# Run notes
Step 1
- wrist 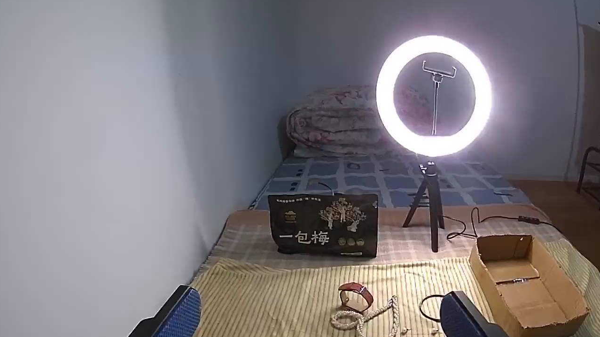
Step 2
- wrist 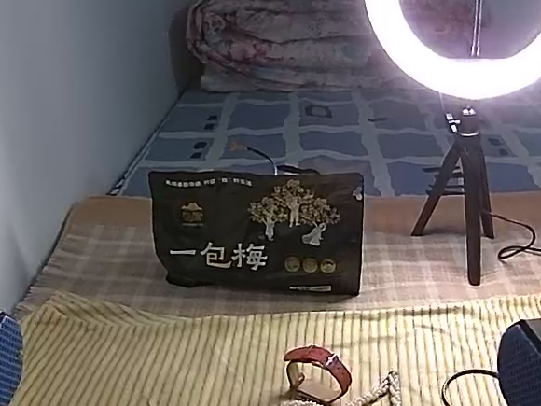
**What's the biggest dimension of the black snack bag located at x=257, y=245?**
Approx. 24.3 cm

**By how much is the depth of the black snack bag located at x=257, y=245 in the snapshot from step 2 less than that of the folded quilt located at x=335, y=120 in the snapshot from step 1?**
69.7 cm

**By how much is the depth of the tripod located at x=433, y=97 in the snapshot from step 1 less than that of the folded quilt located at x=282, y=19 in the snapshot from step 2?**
81.5 cm

